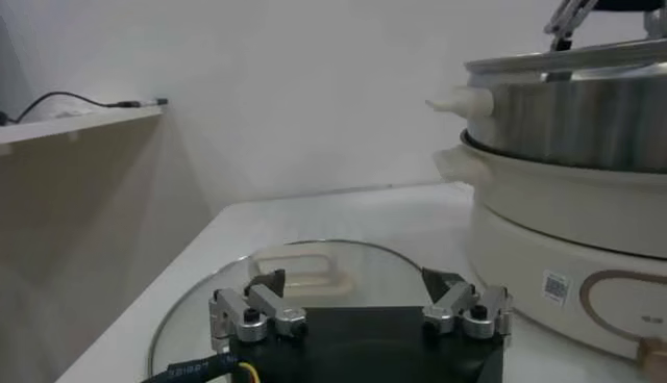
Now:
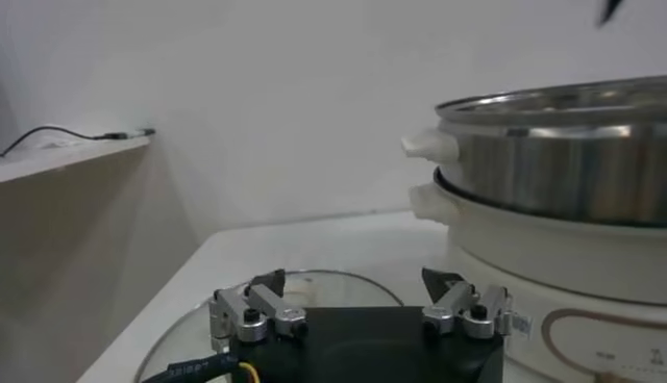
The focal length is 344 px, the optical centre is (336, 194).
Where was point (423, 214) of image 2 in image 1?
[450, 175]
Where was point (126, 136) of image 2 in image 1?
[139, 105]
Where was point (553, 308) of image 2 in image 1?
[594, 270]
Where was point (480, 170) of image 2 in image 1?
[516, 122]
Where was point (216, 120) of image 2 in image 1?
[229, 89]
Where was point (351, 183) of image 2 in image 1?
[367, 155]
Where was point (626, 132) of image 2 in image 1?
out of view
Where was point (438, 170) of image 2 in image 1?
[465, 132]
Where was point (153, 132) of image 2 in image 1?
[166, 102]
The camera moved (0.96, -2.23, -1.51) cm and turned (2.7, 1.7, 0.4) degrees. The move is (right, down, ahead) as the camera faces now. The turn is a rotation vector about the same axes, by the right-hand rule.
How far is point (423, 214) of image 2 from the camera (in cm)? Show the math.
Same point in image 1: (450, 175)
Lens distortion: small
Without the rotation = (450, 175) rotated by (-2.7, -1.7, -0.4) degrees = (439, 191)
Parallax in y = 191 - 214 = -23 px
Pixels from centre = 191 - 194 = -3 px
Depth = (focal length * move down - pixels from centre * move ahead) / parallax = (344 * (-2.23) - (-3) * (-1.51)) / (-23) = (-767.12 - 4.53) / (-23) = -771.65 / (-23) = 33.5 cm
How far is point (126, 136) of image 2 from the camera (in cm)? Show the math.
Same point in image 1: (139, 105)
Lens distortion: small
Without the rotation = (139, 105) rotated by (-2.7, -1.7, -0.4) degrees = (127, 122)
Parallax in y = 122 - 136 = -14 px
Pixels from centre = 122 - 194 = -72 px
Depth = (focal length * move down - pixels from centre * move ahead) / parallax = (344 * (-2.23) - (-72) * (-1.51)) / (-14) = (-767.12 - 108.72) / (-14) = -875.84 / (-14) = 62.6 cm
